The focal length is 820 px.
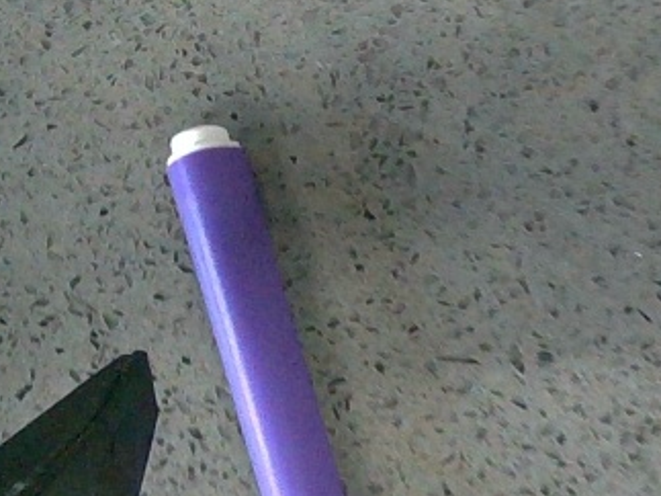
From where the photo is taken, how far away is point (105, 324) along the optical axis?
0.564 ft

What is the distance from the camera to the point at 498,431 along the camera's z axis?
0.16 m

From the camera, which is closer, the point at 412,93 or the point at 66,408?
the point at 66,408

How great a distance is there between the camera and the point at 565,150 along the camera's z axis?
0.536 ft

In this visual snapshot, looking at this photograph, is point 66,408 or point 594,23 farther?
point 594,23

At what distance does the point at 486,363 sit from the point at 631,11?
79 mm

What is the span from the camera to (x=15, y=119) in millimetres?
177

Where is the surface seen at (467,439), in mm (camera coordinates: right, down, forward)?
(27, 38, 162)

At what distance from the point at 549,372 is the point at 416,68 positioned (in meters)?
0.07

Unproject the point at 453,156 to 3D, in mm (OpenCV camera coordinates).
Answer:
(25, -19, 166)

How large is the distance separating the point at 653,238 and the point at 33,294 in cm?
12.7

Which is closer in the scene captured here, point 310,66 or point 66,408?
point 66,408

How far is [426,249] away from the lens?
0.544 ft

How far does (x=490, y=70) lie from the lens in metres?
0.17

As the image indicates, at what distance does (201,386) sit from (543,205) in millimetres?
78

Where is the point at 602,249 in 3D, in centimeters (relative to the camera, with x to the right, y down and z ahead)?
(5.5, 0.0, 16.1)

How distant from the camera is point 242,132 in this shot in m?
0.17

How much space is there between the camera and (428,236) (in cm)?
16.6

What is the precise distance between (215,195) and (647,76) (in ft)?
0.30

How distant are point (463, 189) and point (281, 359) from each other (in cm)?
5.0

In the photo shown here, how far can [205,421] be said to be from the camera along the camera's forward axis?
0.17 meters
